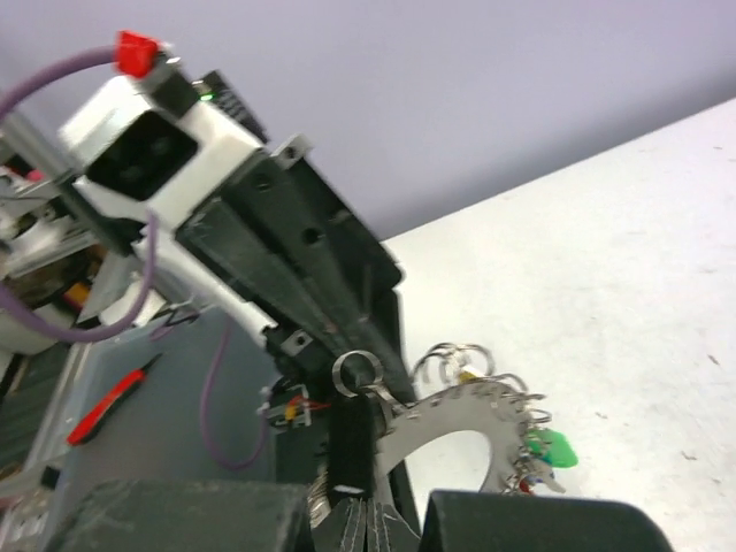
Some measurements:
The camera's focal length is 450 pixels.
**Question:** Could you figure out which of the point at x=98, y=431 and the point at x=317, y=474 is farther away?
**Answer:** the point at x=98, y=431

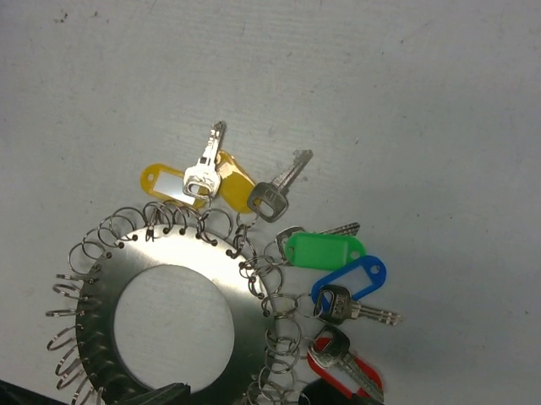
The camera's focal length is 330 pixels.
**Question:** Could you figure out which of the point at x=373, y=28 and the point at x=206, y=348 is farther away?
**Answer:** the point at x=206, y=348

